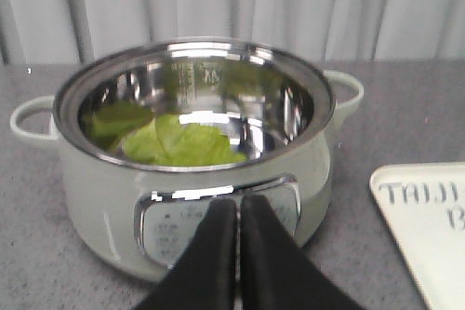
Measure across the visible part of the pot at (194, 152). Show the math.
Actual size ~ 24.9 cm
Edge pixels: (64, 184), (350, 114)
Size in pixels = sqrt((350 - 64)**2 + (184 - 114)**2) = 294 px
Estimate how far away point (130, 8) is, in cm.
73.6
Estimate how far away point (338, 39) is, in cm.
77.0
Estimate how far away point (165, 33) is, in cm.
77.3
